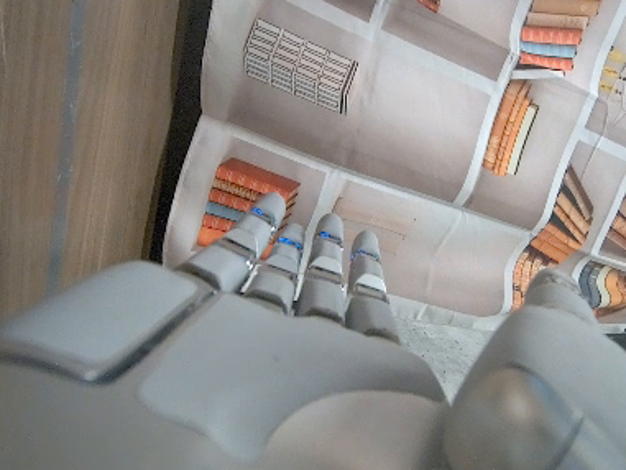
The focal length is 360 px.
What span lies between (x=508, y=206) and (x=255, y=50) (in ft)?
1.388

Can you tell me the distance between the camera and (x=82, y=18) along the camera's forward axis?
0.282 meters

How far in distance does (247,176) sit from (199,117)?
3.56 inches

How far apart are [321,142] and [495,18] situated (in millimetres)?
289

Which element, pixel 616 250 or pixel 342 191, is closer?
pixel 342 191

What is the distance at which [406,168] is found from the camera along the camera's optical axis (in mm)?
515

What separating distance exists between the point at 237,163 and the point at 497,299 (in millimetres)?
462

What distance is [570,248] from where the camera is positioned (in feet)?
1.891

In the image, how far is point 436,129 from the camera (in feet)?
1.623

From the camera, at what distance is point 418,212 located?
1.790 feet

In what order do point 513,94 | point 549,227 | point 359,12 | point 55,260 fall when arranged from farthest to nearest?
point 549,227 > point 513,94 > point 359,12 > point 55,260

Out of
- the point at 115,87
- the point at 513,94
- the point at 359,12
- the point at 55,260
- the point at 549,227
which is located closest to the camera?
the point at 55,260

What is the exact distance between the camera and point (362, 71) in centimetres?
46.7

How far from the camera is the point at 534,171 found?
1.712 ft

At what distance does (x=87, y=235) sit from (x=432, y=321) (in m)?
0.463

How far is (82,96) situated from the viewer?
307 millimetres

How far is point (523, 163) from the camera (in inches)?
20.34

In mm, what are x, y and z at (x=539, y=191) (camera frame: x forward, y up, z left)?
(532, 65, -368)

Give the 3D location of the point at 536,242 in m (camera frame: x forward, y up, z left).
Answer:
(0.573, -0.012, -0.389)

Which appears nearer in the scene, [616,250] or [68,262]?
[68,262]

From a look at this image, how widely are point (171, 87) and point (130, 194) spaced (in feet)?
0.463

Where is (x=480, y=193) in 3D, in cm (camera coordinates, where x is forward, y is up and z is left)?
(52.9, 6.1, -26.3)

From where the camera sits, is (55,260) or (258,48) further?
(258,48)
